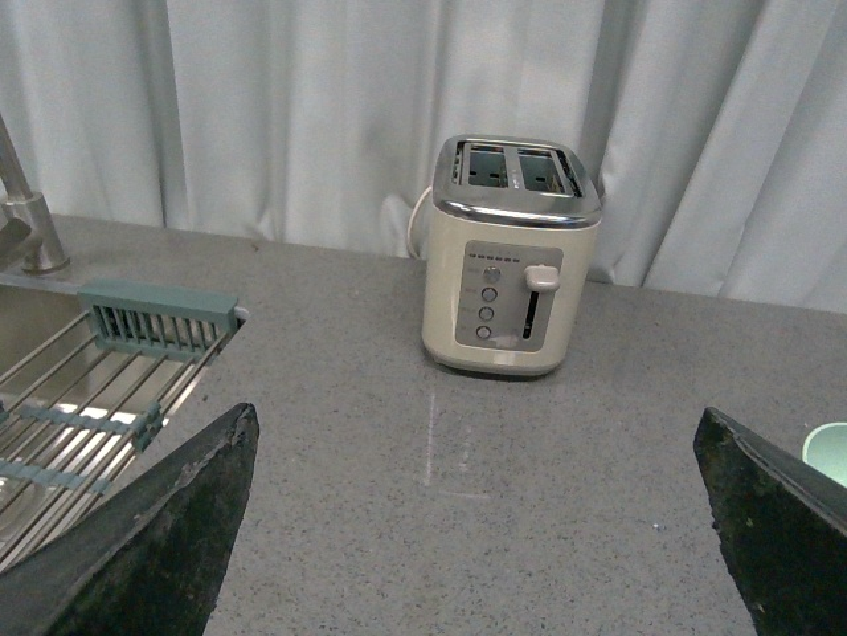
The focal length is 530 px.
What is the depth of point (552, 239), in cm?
44.1
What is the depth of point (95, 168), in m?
0.76
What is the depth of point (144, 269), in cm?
69.3
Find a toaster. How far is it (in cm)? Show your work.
Location: (516, 219)
Edges: (429, 249), (588, 262)
Size in pixels = √((588 − 429)² + (262 − 249)²) = 160 px
True size ≈ 14.2 cm
Distance from the camera = focal length × true size ÷ size in pixels = 530 × 14.2 ÷ 160 = 47.0 cm
